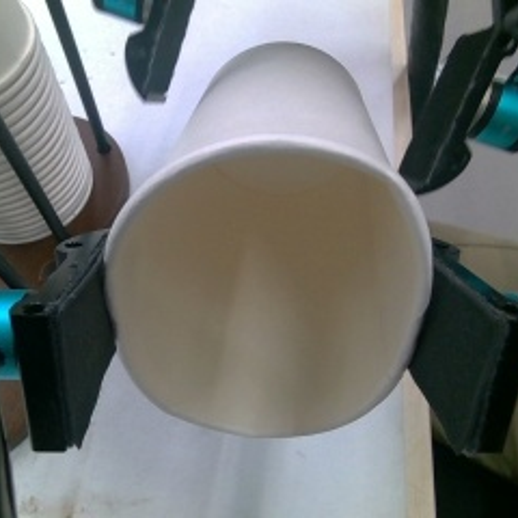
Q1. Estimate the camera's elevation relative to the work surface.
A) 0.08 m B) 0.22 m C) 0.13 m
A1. B)

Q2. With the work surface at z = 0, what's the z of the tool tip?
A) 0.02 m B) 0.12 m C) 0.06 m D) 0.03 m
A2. B)

